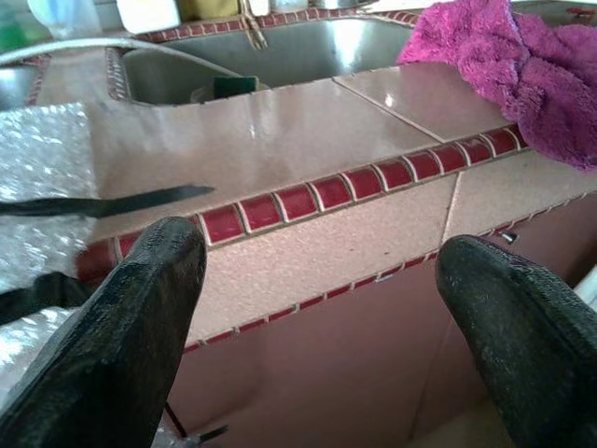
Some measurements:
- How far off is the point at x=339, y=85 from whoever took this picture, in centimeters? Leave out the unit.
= 31
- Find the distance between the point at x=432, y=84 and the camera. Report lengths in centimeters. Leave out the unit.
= 30
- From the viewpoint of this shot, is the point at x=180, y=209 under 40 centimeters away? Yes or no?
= Yes
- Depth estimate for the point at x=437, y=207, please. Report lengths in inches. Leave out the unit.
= 9
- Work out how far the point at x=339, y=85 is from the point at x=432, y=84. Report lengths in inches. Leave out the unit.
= 3
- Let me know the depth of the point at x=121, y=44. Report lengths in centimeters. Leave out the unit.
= 49
